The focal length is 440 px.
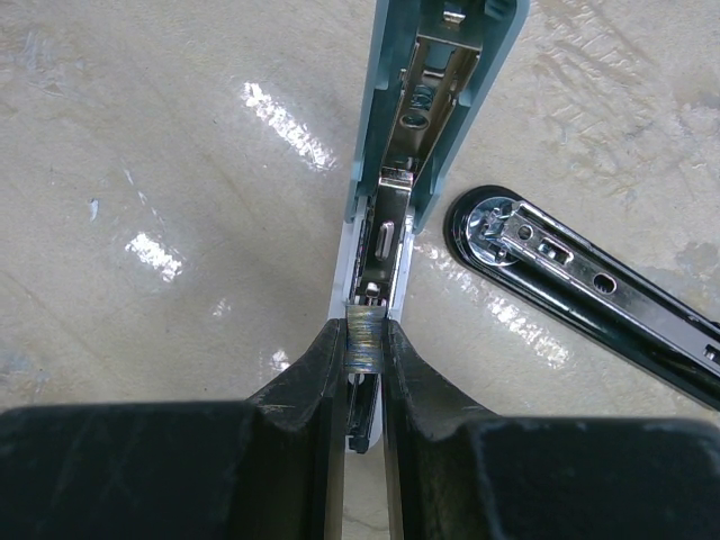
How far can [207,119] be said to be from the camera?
18.1 cm

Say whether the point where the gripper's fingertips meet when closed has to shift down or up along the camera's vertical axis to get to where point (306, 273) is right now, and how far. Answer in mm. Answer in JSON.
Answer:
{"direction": "up", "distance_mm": 19}

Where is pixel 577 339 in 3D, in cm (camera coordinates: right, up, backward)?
(9.2, -2.8, -19.5)

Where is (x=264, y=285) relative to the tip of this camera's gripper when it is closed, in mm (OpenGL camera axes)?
(-42, 14, -36)

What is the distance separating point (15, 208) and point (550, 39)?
235mm

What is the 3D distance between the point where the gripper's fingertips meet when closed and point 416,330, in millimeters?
46

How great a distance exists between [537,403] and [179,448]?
19.0cm

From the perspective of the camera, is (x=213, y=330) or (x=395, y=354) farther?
(x=213, y=330)

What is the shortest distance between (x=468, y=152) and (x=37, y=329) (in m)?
0.194

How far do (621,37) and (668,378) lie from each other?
5.91 inches

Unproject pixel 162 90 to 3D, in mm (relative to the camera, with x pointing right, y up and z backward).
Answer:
(-85, 76, -180)

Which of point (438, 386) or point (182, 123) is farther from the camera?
point (182, 123)

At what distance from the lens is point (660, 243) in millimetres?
195

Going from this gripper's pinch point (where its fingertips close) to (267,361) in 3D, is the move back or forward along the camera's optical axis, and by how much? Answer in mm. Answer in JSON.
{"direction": "forward", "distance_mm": 37}

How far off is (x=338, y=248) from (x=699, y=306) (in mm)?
165

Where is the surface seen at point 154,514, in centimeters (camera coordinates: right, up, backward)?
(-1.4, -1.6, -2.9)

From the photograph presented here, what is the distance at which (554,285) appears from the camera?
0.608 feet

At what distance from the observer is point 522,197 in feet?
0.604

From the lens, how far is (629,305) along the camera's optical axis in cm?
16.8

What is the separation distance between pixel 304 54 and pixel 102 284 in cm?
12.6

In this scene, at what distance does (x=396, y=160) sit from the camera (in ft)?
0.427

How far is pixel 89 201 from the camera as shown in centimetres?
18.0

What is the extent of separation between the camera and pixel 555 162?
19.1 centimetres

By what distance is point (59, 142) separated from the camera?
0.178 m
